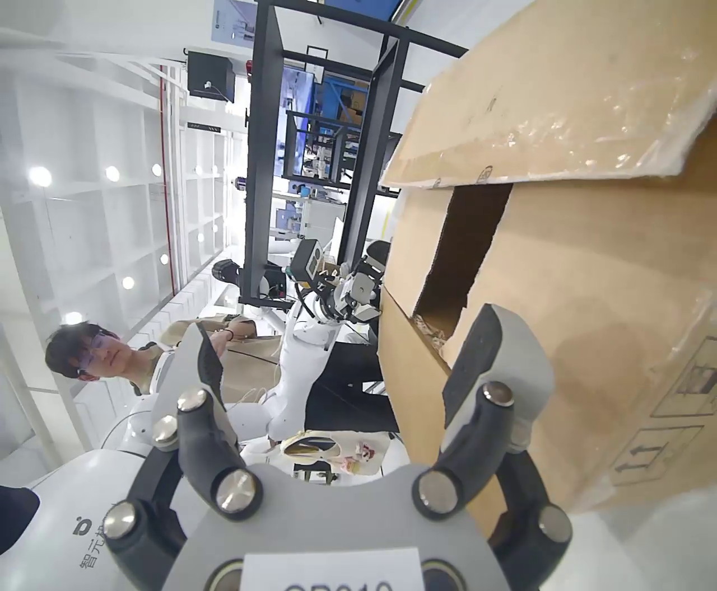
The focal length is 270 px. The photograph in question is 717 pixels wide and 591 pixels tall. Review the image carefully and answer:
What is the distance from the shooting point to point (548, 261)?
0.127 meters

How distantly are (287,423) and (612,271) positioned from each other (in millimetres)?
719

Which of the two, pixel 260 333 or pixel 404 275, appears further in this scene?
pixel 260 333

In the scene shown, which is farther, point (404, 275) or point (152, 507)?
point (404, 275)

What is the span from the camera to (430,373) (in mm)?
217

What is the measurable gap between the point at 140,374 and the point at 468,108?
3.562ft

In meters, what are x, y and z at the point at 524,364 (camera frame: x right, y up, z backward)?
(0.048, -0.019, -0.074)

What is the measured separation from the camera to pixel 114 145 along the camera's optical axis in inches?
153.30

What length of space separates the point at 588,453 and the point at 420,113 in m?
0.325

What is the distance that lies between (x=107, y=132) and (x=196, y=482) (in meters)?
5.675

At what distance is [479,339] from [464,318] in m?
0.109

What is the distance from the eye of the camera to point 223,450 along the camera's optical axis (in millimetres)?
67

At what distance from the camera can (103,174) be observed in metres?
3.823

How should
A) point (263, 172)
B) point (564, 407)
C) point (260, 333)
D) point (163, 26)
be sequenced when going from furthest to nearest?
1. point (163, 26)
2. point (260, 333)
3. point (263, 172)
4. point (564, 407)

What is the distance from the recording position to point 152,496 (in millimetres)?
67

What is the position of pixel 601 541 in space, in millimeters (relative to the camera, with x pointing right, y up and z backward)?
(217, -211, -208)

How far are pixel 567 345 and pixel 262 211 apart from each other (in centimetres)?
90.1

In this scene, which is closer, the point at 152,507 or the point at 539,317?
the point at 152,507

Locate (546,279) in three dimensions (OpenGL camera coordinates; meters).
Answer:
(0.094, 0.008, -0.126)

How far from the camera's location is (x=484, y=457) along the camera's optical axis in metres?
0.061

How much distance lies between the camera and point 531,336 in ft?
0.260

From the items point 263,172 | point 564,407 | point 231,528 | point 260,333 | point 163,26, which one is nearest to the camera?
point 231,528

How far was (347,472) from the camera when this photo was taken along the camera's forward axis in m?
1.262
